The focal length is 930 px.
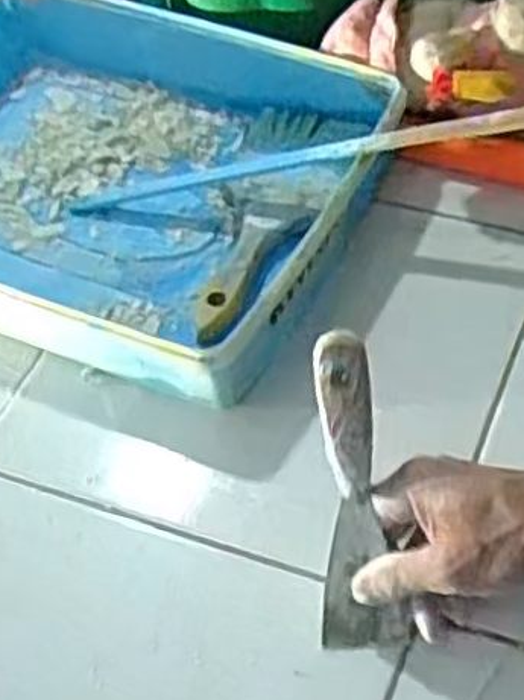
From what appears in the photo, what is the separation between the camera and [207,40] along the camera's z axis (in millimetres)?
747

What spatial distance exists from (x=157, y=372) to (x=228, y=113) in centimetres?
26.3

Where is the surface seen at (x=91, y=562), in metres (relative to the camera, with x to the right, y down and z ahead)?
(-0.100, 0.127, 0.551)

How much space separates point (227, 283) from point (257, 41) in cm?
19.5

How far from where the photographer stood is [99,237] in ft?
2.362

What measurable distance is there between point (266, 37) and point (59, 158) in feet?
0.603

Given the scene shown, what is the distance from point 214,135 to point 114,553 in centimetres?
36.0

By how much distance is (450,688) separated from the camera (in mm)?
476

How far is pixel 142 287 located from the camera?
68.6 centimetres

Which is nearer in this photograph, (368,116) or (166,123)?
(368,116)

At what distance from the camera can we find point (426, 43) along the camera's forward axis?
0.642 metres

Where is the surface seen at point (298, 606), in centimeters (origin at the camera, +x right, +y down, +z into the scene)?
(2.1, 14.6, 51.4)

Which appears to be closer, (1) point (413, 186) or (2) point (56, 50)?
(1) point (413, 186)

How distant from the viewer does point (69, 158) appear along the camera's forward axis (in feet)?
2.517

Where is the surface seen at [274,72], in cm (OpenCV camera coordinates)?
(1.2, -20.1, 73.4)

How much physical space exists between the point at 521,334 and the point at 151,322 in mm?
250

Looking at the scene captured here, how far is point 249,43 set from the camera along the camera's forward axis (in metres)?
0.732

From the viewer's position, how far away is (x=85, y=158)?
2.508ft

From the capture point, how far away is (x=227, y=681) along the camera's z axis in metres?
0.494

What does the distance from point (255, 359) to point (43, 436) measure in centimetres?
14.5
